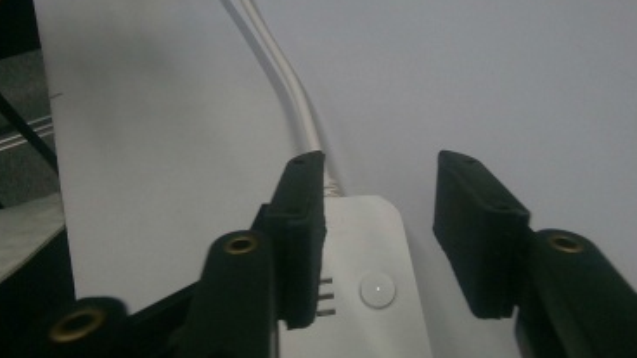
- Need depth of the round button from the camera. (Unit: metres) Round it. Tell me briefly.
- Its depth is about 0.16 m.
